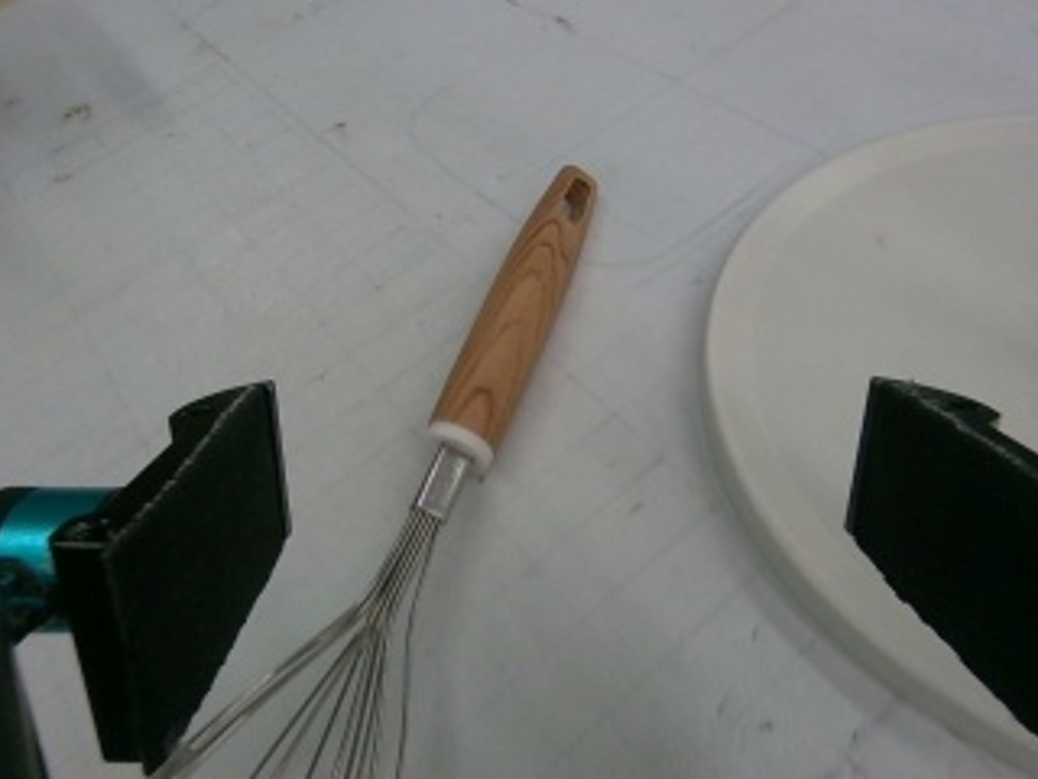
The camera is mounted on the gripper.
The wooden handle: how wide? [cm] 2.2cm
How far back from the lens is the wooden handle? [cm] 19.4cm.
distance the whisk at x=332, y=728 and the wooden handle at x=475, y=407
[cm] About 8.8cm.
